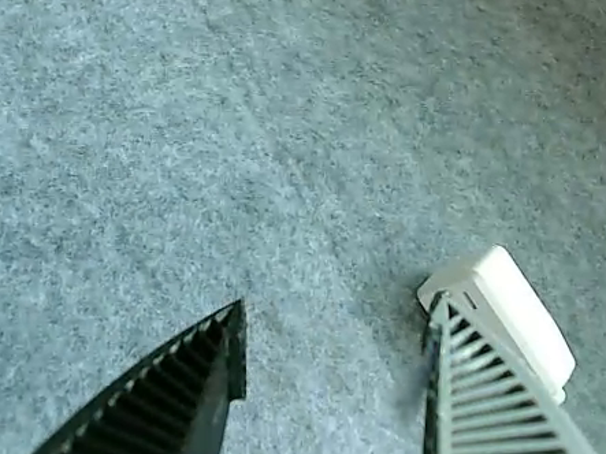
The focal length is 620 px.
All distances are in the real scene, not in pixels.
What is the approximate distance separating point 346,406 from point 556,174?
161 millimetres

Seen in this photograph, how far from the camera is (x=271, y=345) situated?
0.192 meters

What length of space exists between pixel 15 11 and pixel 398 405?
0.592 ft

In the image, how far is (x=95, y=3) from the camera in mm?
218

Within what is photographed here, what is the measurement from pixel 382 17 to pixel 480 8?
68 mm

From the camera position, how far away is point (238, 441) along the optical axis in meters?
0.175

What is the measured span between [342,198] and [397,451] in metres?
0.089

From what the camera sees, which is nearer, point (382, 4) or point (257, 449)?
point (257, 449)

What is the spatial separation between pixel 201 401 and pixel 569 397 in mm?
177

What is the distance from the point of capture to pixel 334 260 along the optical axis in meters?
0.215

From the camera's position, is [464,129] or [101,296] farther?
[464,129]

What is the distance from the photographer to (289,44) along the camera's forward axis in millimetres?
249

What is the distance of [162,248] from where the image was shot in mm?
190

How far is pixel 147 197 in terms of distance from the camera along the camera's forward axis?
19.5cm

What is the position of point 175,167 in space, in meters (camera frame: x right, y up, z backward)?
(-0.042, 0.020, -0.204)

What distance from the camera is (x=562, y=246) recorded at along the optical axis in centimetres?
26.8

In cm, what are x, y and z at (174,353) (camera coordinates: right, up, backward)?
(-2.4, -2.3, -11.3)

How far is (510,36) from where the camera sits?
12.60 inches

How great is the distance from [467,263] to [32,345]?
0.447ft

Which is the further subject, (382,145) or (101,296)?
(382,145)

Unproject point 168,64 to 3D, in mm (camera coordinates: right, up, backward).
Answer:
(-48, 58, -220)
